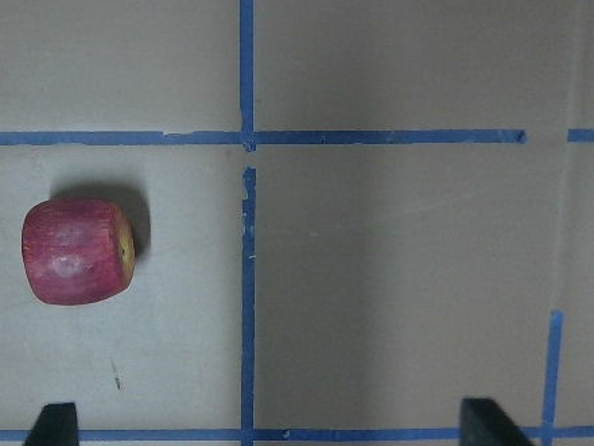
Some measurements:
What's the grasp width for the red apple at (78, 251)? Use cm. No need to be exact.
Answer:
8 cm.
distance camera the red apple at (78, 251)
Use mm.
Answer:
409 mm.
